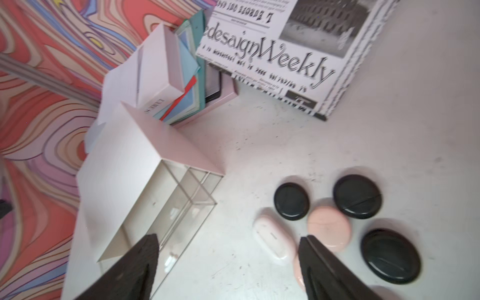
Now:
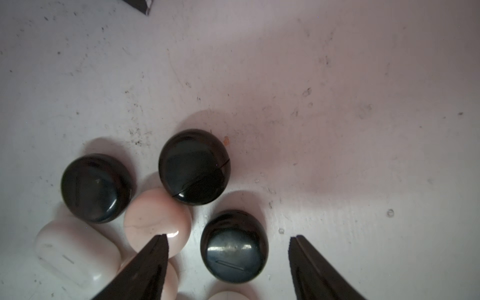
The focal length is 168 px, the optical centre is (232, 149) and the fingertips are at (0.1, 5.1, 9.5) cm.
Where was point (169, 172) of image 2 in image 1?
[342, 195]
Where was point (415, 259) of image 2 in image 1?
out of view
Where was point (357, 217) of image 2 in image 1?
out of view
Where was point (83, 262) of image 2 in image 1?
[282, 239]
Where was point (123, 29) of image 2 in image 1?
[311, 127]
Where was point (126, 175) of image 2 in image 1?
[307, 196]
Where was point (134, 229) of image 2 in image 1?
[316, 225]
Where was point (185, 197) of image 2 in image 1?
[351, 211]
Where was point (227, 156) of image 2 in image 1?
[379, 191]
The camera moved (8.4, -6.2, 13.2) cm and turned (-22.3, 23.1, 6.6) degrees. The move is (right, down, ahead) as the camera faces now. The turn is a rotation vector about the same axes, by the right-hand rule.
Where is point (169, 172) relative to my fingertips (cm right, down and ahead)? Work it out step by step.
Match in image 1: (342, 195)
Lens distortion: small
With the camera's turn undone = (342, 195) rotated by (22.3, -23.1, -6.6) degrees = (261, 119)
Disparity in x = 261 - 169 = 92 px
Pixels from centre = 261 - 232 = 29 px
Depth = (focal length · move right - pixels from centre · move ahead) / disparity = (168 · 8.4 - 29 · 13.2) / 92 = (1411.2 - 382.8) / 92 = 1028.4 / 92 = 11.2 cm
Right of the camera ≈ -4.1 cm
Down from the camera ≈ 1.4 cm
From the fingertips = (right, down, depth) - fingertips = (-4.1, 1.4, 11.2) - (0.1, 5.1, 9.5) = (-4.2, -3.7, 1.7) cm
If I closed now, would that point be between the fingertips? no
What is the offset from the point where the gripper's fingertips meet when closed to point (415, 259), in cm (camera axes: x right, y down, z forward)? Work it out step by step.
Match in image 1: out of view, so can't triangulate
Depth by eye ≈ 12.3 cm
Right of the camera ≈ 13.5 cm
Down from the camera ≈ 7.5 cm
From the fingertips = (right, down, depth) - fingertips = (13.5, 7.5, 12.3) - (0.1, 5.1, 9.5) = (13.4, 2.4, 2.8) cm
If I closed now, would that point be between the fingertips? no
